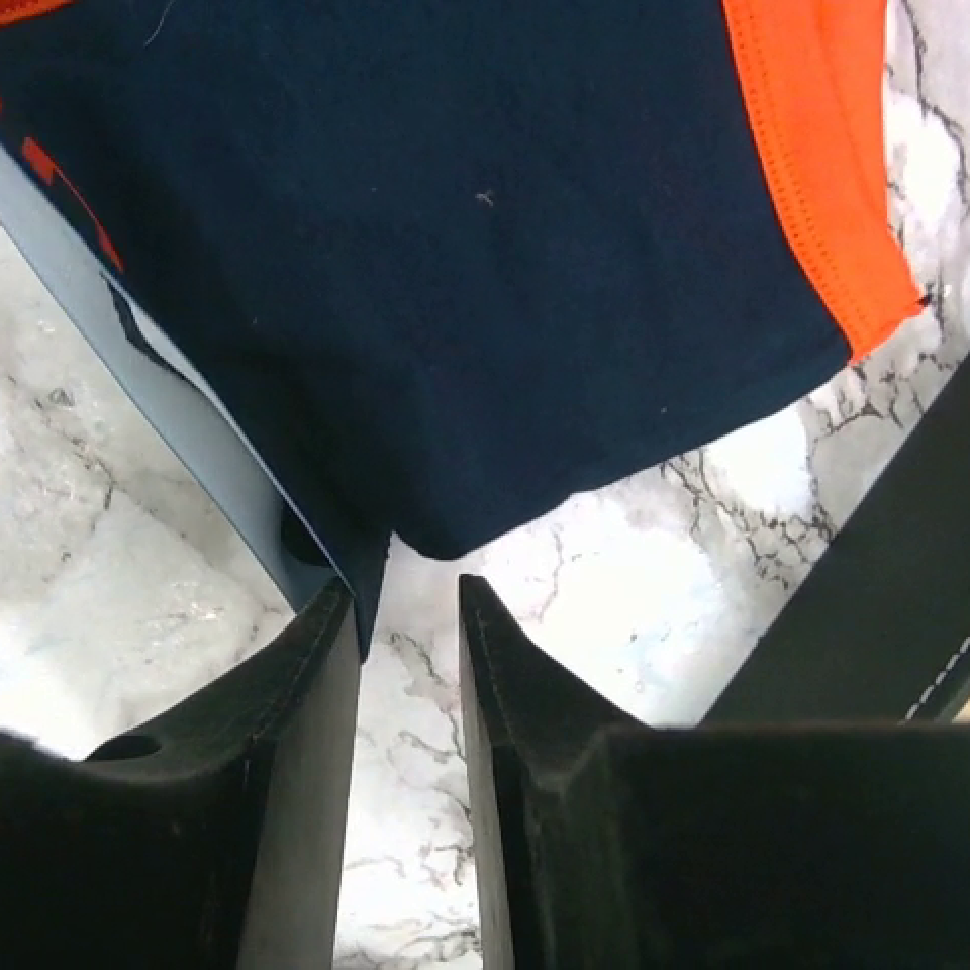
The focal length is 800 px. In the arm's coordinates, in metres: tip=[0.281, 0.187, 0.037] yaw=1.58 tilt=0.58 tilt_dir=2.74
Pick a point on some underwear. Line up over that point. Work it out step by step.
Underwear: pixel (481, 253)
Spot straight below the gripper: (387, 551)
Error right in the image ≈ 0.020 m
Error up in the image ≈ 0.060 m
Image right, in the arm's axes = (cos(yaw), sin(yaw)) = (cos(1.58), sin(1.58)) = (-0.009, 1.000)
Image up, in the arm's axes = (-sin(yaw), cos(yaw)) = (-1.000, -0.009)
Move = error right × image right + error up × image up = 0.020 × (-0.009, 1.000) + 0.060 × (-1.000, -0.009) = (-0.060, 0.019) m
Target = tip + move = (0.281, 0.187) + (-0.060, 0.019) = (0.221, 0.206) m
Length of the move = √((-0.060)² + 0.019²) = 0.063 m
Lined up before the move (within 0.02 m)? 0.063 ≥ 0.02, so no
